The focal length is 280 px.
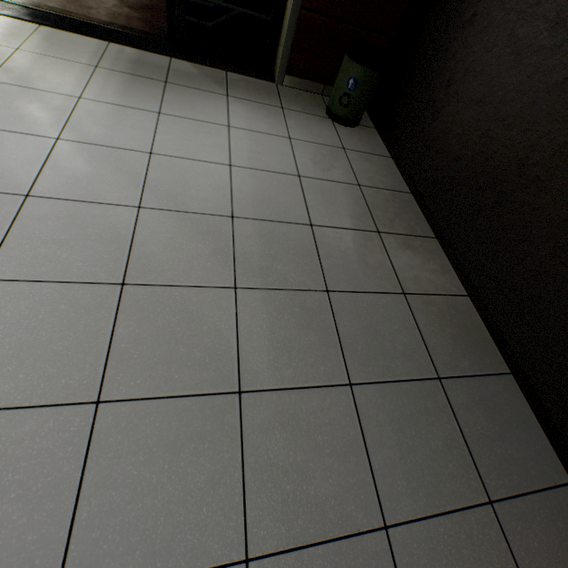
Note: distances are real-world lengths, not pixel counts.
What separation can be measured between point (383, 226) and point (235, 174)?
1.09 metres

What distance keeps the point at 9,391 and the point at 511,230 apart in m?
2.50

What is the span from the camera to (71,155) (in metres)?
1.62

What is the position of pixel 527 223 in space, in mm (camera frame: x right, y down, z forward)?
(1386, -346, 1615)

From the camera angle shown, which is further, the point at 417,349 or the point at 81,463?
the point at 417,349

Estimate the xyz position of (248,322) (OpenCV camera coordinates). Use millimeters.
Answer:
(-168, 181, 1328)

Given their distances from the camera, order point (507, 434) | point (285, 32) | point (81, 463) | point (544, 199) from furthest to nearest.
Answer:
1. point (285, 32)
2. point (544, 199)
3. point (507, 434)
4. point (81, 463)

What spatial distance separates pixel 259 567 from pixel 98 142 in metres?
2.22

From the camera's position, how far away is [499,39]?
181cm

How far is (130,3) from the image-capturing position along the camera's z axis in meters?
3.03

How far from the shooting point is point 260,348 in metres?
1.27

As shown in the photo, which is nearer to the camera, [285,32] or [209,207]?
[209,207]

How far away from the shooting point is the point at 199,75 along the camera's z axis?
2562 mm

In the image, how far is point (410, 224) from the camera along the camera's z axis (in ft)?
6.97

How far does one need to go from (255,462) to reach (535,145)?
215 centimetres

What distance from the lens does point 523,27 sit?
1.68 metres

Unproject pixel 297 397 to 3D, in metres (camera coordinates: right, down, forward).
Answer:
(0.06, 0.48, 1.20)

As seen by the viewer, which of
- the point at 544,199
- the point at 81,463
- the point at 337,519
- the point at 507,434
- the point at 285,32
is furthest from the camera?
the point at 285,32

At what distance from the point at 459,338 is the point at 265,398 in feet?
3.85

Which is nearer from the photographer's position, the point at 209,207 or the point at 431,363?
the point at 431,363

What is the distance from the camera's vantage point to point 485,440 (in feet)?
4.29

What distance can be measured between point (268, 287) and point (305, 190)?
0.91 metres

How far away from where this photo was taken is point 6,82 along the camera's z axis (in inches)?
72.2
